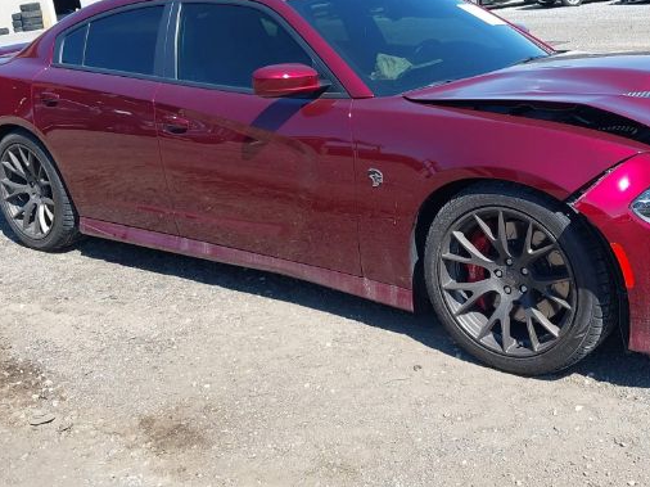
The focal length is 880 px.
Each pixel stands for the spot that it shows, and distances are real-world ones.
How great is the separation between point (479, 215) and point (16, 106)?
11.1 feet

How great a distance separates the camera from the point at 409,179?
3637 millimetres

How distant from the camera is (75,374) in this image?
4.15 metres

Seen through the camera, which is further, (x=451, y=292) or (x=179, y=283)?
(x=179, y=283)

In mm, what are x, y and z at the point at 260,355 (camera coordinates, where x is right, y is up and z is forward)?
(-291, -506, 4088)

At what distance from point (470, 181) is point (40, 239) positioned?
3.36 m

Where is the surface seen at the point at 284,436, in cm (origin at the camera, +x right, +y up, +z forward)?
(-15, -73, 342)

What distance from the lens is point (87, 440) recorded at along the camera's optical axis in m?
3.59

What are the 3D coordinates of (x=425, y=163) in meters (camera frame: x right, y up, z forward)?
(0.41, 0.32, 3.56)

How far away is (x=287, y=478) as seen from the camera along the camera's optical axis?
3.15 meters

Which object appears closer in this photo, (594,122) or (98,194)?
(594,122)

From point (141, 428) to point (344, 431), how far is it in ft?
2.73

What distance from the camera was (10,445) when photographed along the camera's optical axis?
3621mm

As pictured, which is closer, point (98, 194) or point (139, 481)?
point (139, 481)

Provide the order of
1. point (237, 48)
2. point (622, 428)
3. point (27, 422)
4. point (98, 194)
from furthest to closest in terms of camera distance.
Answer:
point (98, 194) > point (237, 48) > point (27, 422) > point (622, 428)

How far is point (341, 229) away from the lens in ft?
13.0

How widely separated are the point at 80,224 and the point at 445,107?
280cm

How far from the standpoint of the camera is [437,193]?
3.60 metres

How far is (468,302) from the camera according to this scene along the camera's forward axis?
363cm

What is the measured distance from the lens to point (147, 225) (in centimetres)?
501

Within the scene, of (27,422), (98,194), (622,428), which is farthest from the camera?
(98,194)

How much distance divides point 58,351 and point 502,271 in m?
2.24

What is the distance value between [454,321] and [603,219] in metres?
0.85
